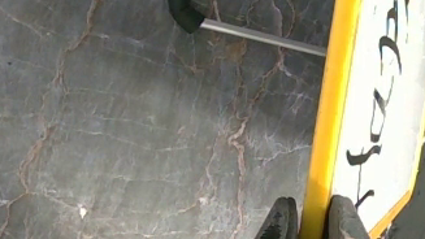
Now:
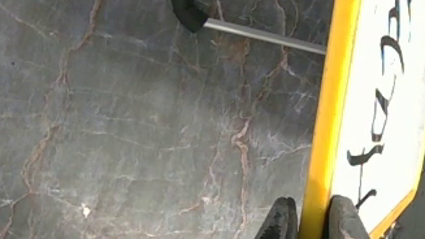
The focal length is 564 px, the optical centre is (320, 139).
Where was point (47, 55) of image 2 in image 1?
[44, 55]
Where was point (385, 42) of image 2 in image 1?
[383, 42]
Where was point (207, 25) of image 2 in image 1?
[204, 25]
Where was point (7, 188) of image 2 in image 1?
[3, 189]
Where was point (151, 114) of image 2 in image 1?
[148, 115]
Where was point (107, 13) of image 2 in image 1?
[104, 13]
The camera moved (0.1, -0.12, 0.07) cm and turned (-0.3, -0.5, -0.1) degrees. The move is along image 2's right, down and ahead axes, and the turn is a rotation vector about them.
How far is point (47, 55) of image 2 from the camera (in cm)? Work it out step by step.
In image 1: (44, 55)
Lens distortion: small
Without the rotation = (44, 55) rotated by (0.3, 0.5, 0.1) degrees = (50, 52)
Parallax in x = 50 - 47 = 3 px, too small to triangulate
Estimated depth ~ 23.7 cm
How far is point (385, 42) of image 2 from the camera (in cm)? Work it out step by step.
In image 1: (383, 42)
Lens distortion: small
Without the rotation = (383, 42) rotated by (0.3, 0.5, 0.1) degrees = (388, 39)
Parallax in x = 388 - 385 = 3 px, too small to triangulate
Estimated depth ~ 16.6 cm
